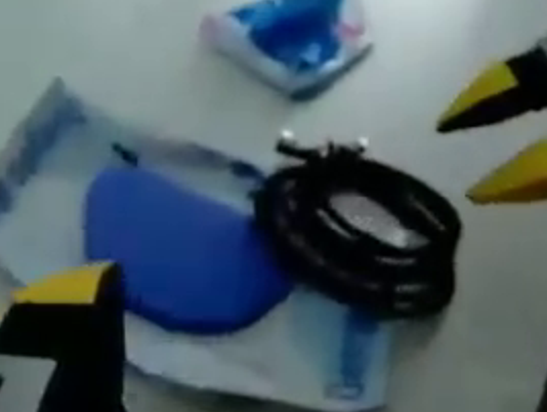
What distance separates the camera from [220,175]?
248 millimetres

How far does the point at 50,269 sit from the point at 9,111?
0.121 m

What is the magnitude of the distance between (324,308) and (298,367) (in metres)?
0.035

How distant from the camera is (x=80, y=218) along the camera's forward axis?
0.203 metres

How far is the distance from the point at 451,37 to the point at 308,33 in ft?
0.656

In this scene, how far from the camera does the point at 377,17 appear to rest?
1.376 feet

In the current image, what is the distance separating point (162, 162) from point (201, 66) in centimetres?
10.4

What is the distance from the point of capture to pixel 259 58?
295 mm

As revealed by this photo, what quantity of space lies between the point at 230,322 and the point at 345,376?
0.174 ft

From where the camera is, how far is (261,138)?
27.7 cm

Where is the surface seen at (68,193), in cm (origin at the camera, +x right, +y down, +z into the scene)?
(-10.6, 0.0, 21.0)

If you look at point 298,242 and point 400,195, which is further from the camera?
point 400,195

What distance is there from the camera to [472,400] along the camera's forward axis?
19.0 cm

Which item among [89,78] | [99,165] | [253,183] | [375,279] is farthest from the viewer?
[89,78]

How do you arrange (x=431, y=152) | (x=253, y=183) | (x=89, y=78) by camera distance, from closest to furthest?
(x=253, y=183)
(x=89, y=78)
(x=431, y=152)

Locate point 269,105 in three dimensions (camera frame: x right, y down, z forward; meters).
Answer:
(-0.003, -0.069, 0.298)

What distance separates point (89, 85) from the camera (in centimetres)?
27.0

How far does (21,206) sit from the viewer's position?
0.649 feet

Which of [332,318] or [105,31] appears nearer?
[332,318]

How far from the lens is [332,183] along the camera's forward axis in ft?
0.847

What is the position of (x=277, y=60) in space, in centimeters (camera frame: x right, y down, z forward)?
(0.2, -10.5, 30.4)

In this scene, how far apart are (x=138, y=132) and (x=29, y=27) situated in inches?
6.23

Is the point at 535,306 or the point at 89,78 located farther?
the point at 89,78
